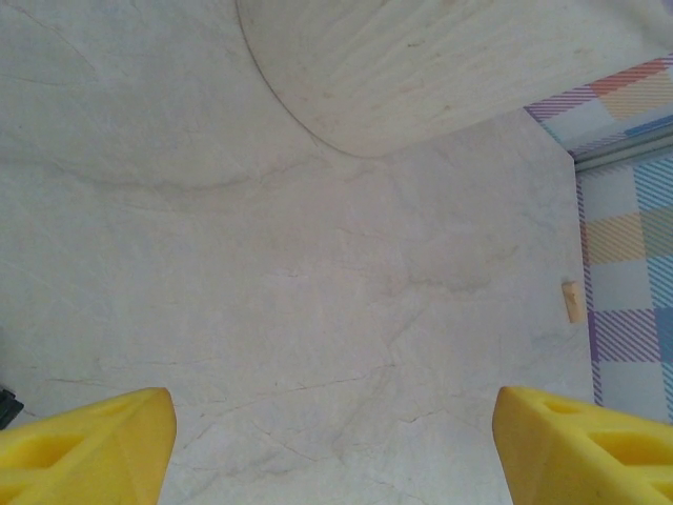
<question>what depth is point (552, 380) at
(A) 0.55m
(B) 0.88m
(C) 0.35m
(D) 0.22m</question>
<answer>(A)</answer>
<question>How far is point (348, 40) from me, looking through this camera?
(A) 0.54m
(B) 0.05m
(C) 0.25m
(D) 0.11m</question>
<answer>(C)</answer>
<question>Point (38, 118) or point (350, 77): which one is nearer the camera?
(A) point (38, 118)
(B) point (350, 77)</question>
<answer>(A)</answer>
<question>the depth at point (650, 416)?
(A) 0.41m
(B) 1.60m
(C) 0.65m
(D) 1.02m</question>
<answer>(C)</answer>
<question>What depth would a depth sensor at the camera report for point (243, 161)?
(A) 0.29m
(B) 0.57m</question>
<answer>(A)</answer>
